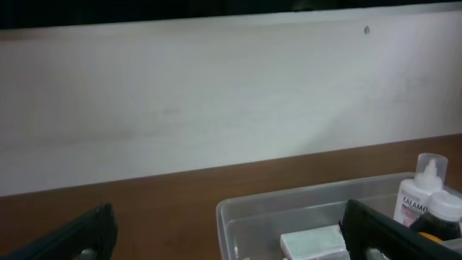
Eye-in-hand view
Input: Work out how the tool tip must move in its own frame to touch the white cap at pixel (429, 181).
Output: Right: 265 millimeters, down: 126 millimeters and forward: 178 millimeters.
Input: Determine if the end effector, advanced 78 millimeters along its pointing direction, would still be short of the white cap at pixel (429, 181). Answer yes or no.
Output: Yes.
